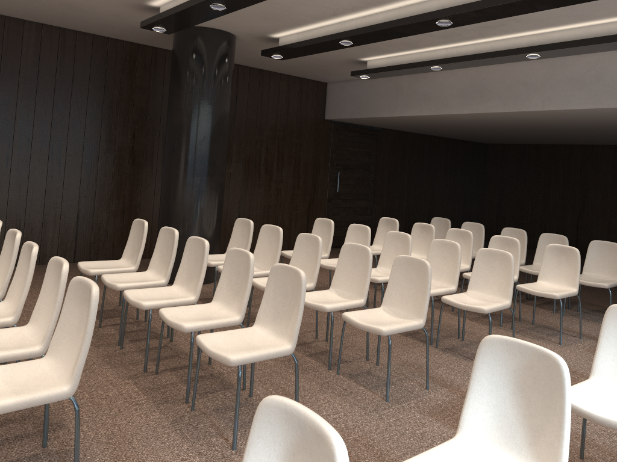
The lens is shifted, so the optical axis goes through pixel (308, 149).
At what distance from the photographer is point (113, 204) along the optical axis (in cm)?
751

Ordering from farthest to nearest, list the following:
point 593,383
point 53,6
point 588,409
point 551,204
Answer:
point 551,204 → point 53,6 → point 593,383 → point 588,409

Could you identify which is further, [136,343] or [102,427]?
[136,343]

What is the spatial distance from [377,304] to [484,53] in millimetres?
3159

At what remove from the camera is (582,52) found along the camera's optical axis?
17.9 ft

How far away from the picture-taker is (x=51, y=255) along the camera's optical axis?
7007 mm

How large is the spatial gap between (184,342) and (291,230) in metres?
5.20

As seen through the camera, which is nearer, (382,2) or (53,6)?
(382,2)

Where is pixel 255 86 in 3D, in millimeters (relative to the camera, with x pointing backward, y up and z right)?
(-8976, 1077, -906)

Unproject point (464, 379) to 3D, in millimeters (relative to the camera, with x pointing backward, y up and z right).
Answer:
(-4004, -1749, 1185)

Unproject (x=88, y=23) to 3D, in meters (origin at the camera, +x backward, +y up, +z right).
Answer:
(-6.73, 1.61, -2.80)

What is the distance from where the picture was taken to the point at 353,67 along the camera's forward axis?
8.30 metres

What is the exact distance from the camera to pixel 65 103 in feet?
23.2

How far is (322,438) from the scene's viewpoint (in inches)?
50.2

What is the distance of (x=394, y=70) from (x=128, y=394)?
518 centimetres

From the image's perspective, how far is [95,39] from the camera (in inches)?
288

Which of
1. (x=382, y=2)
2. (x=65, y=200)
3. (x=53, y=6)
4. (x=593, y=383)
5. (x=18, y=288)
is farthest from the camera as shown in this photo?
(x=65, y=200)

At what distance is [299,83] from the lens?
9581 millimetres

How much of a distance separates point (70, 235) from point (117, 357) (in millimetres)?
3691

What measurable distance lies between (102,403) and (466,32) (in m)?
4.95

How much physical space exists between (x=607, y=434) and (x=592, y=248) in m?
3.57

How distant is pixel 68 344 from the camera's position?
2.59 m

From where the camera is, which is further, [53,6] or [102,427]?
[53,6]
